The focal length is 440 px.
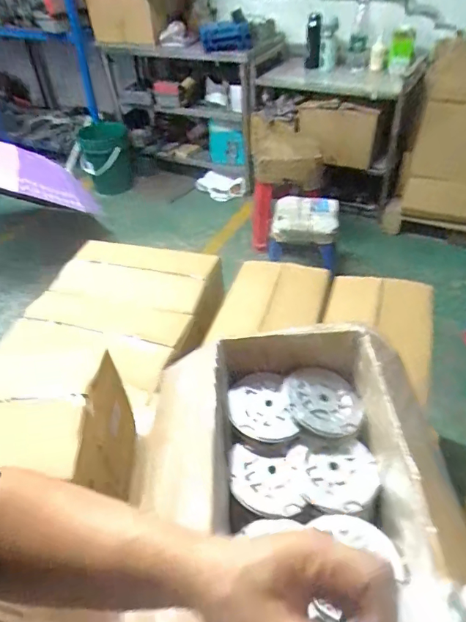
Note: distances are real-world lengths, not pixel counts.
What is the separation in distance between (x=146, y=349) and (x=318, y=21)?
1674 mm

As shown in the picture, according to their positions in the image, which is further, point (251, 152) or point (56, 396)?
point (251, 152)

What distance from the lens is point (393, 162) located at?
208.5cm

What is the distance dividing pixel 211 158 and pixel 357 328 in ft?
7.287

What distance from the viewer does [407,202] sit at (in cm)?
214.4

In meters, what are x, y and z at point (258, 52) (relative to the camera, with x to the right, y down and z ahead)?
(0.112, -1.141, 1.957)

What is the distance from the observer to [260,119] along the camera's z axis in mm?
1997

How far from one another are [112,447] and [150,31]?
2150mm

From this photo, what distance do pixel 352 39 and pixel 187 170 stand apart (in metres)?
1.221

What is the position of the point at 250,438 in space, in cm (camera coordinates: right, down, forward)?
(2.9, 20.7, 71.8)

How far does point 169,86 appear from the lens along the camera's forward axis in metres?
2.272

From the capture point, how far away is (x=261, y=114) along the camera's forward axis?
2.019 metres

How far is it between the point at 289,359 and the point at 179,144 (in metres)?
2.144

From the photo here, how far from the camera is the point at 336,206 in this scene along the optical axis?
1834 mm

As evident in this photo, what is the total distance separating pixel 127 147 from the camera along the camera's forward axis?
2.612 m

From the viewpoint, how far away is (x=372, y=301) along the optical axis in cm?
109.4

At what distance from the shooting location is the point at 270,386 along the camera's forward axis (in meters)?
0.772

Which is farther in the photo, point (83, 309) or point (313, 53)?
point (313, 53)

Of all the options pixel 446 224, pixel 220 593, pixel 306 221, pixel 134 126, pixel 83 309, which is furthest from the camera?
pixel 134 126

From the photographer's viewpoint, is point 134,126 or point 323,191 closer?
point 323,191

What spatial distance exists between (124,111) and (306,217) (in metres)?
1.465

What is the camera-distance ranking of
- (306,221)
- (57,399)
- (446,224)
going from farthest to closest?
1. (446,224)
2. (306,221)
3. (57,399)

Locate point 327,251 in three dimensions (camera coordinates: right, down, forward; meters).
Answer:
(0.433, -0.272, 2.039)
